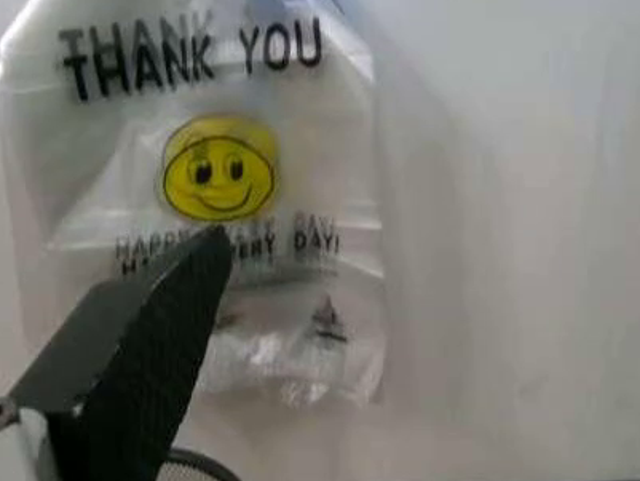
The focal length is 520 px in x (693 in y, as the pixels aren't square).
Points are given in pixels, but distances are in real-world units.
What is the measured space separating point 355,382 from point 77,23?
0.34m

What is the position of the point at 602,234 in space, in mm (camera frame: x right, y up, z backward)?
(294, 5, -504)

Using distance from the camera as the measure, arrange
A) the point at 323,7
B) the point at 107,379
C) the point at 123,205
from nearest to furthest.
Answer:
1. the point at 107,379
2. the point at 323,7
3. the point at 123,205

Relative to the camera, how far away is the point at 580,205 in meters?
0.50

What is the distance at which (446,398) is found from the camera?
22.76 inches

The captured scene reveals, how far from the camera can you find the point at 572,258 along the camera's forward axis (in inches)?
20.30

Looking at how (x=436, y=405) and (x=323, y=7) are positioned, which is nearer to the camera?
(x=323, y=7)

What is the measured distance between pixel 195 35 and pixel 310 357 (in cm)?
25.2

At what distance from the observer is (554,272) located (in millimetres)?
522

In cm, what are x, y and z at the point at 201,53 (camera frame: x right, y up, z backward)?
(-10.4, 12.6, -48.2)

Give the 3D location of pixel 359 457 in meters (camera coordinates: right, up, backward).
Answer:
(0.049, -0.192, -0.613)

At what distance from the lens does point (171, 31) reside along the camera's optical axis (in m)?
0.48

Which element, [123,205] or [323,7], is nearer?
[323,7]

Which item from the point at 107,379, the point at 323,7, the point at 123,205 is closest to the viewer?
the point at 107,379

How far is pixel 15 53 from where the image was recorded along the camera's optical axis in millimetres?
456

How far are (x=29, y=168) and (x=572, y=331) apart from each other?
54.2 centimetres

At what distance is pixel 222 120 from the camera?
19.33 inches

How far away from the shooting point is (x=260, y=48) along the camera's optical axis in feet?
1.52

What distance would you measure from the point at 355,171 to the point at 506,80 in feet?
0.54

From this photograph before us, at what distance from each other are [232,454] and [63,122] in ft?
1.07

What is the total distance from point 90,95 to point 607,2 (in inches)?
18.49

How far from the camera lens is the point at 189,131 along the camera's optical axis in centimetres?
49.7

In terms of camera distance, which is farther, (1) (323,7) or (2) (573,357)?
(2) (573,357)
